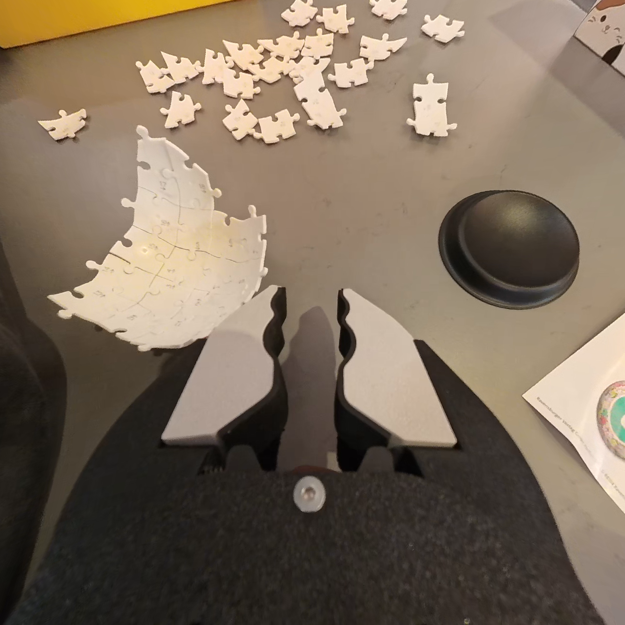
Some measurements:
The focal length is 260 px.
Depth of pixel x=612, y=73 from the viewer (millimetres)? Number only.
220
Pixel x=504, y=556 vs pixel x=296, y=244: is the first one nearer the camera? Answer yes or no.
Yes.
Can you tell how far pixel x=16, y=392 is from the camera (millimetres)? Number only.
174
